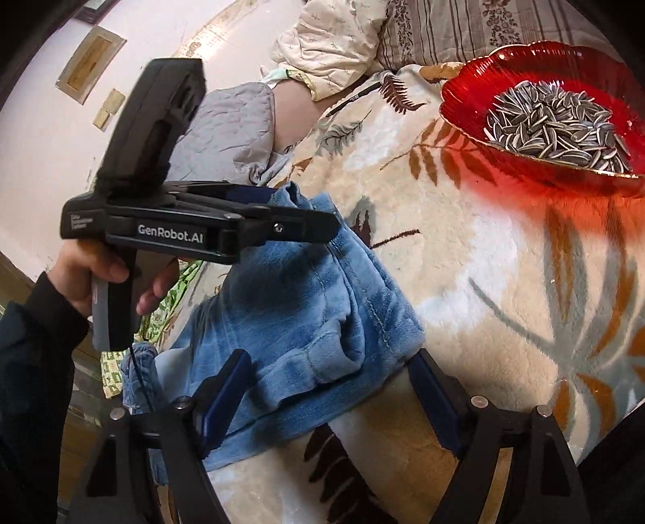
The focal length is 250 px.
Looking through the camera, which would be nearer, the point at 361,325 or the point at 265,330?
the point at 361,325

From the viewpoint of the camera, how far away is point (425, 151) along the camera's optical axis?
0.608ft

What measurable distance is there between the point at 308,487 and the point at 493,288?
14.8cm

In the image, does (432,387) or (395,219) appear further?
(395,219)

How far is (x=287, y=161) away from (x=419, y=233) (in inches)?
15.90

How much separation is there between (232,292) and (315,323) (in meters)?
0.097

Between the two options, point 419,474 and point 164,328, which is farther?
point 164,328

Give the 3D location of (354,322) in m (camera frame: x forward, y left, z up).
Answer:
(0.129, -0.015, -0.020)

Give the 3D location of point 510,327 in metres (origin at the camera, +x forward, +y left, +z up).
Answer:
(0.087, -0.081, -0.019)

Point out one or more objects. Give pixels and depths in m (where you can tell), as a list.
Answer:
- pants (302, 302): 0.154 m
- dark pen (354, 98)

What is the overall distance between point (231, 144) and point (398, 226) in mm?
468

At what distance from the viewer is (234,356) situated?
10.6cm

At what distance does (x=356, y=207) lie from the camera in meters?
0.221

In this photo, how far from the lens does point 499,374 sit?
8.1 cm

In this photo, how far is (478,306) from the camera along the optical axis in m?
0.102

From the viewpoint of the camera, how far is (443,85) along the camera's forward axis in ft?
0.440

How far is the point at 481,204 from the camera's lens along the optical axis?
4.84 inches

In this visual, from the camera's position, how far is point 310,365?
120 millimetres
